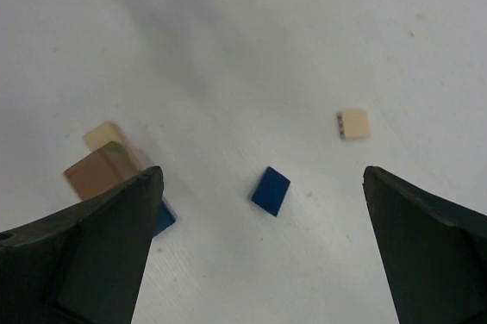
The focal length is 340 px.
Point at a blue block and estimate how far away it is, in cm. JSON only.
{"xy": [273, 186], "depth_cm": 34.1}
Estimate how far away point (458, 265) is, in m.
0.076
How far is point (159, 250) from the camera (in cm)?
32.6
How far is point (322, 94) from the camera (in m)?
0.381
